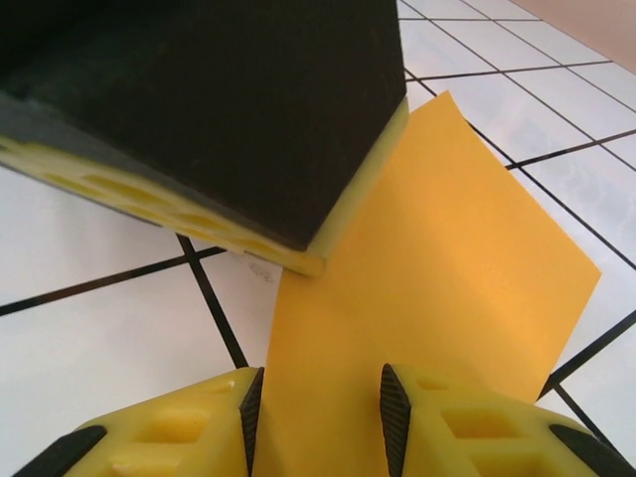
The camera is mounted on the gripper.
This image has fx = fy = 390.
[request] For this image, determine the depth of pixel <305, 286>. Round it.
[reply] 10 cm
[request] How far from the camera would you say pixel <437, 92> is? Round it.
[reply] 28 cm
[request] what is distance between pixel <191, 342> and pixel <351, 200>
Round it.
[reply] 9 cm
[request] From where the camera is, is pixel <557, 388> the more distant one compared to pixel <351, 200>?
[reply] yes
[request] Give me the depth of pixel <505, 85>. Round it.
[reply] 32 cm
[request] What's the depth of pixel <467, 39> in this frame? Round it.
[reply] 37 cm
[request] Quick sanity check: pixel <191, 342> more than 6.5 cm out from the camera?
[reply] yes
